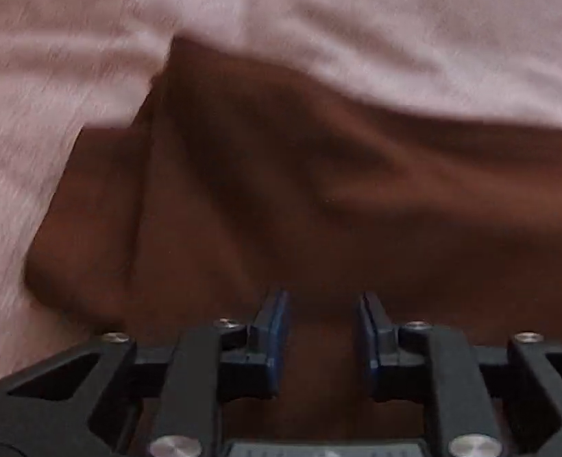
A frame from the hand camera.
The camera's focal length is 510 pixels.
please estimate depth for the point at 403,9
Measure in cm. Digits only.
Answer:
29.7
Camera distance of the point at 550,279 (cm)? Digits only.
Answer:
17.6
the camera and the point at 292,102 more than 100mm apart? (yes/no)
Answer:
Yes.
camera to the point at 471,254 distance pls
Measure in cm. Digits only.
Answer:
18.3
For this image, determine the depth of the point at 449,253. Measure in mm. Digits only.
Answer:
184
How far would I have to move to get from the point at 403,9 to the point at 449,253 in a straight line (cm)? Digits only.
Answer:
18.6
